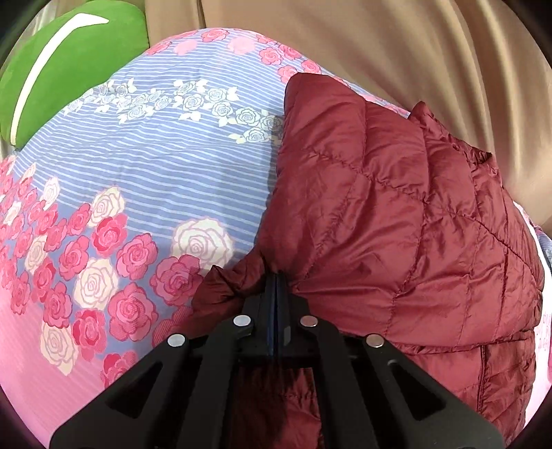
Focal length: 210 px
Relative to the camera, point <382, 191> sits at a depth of 12.5 cm.
